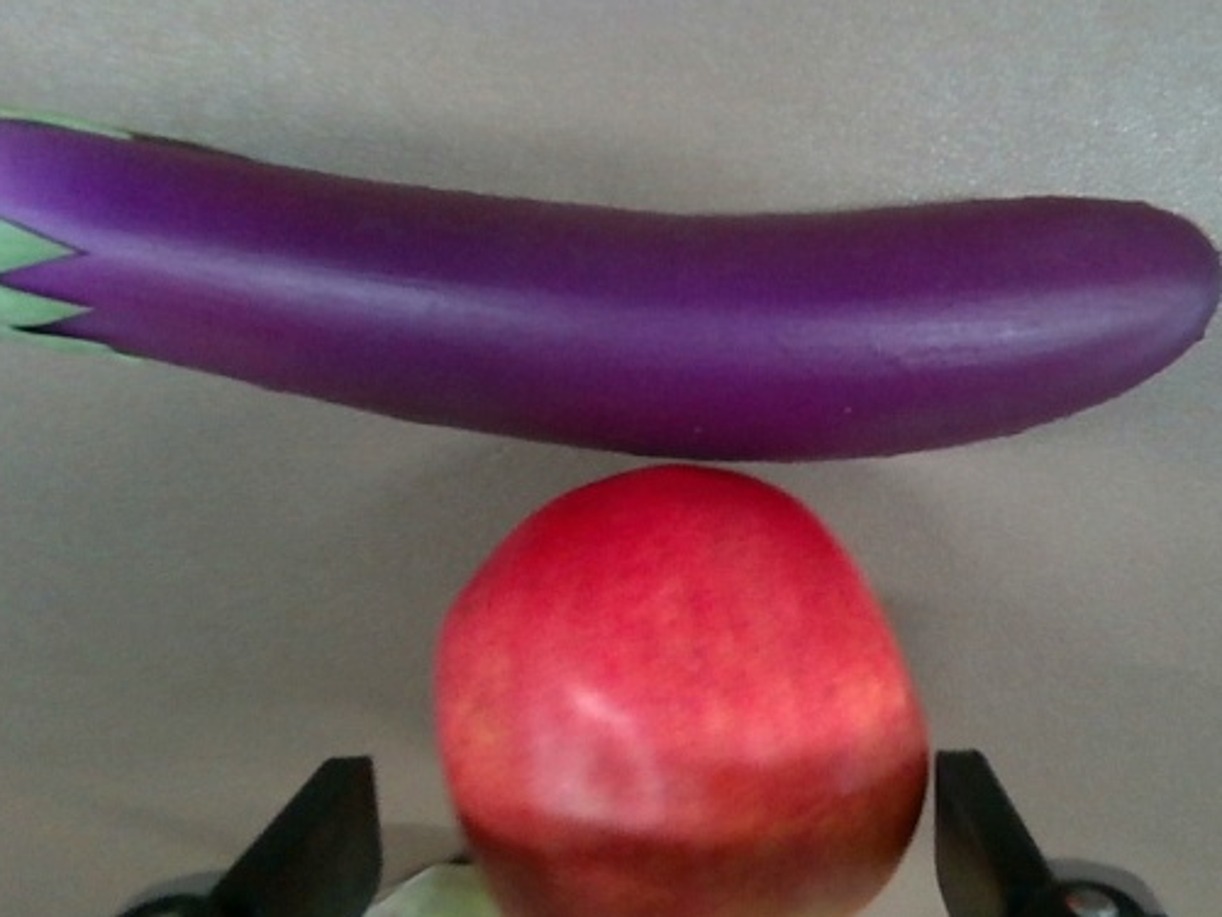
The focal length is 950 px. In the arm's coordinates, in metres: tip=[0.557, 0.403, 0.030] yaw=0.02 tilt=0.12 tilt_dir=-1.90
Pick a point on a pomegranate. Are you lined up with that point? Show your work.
Pomegranate: pixel (679, 718)
Spot straight below the gripper: (658, 771)
Gap right in the picture ≈ 0.008 m
Gap up in the picture ≈ 0.030 m
Picture right, in the arm's axes = (cos(yaw), sin(yaw)) = (cos(0.02), sin(0.02)) = (1.000, 0.020)
Picture up, in the arm's axes = (-sin(yaw), cos(yaw)) = (-0.020, 1.000)
Move = gap right · picture right + gap up · picture up = 0.008 · (1.000, 0.020) + 0.030 · (-0.020, 1.000) = (0.007, 0.030) m
Target = tip + move = (0.557, 0.403) + (0.007, 0.030) = (0.564, 0.433) m
Length of the move = √(0.007² + 0.030²) = 0.031 m
Lined up (within 0.02 m)? 0.031 ≥ 0.02, so no
